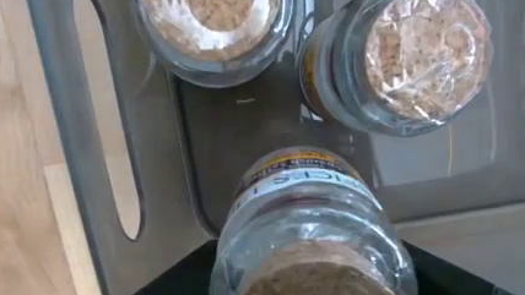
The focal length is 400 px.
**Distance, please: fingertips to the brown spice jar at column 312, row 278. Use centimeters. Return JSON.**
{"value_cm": 4.4}

